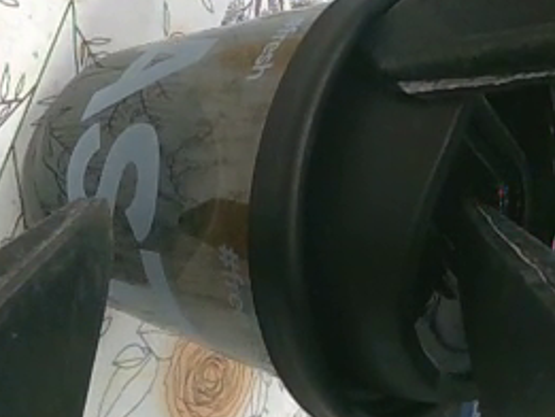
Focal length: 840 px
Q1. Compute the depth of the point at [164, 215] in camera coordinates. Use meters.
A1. 0.156 m

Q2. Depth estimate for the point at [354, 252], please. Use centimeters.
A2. 13.2 cm

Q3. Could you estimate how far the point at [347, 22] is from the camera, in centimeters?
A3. 13.6 cm

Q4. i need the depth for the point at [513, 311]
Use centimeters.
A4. 11.1 cm

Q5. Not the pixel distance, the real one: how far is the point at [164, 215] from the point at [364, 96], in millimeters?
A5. 45 mm

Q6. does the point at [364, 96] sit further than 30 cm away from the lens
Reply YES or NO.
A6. NO

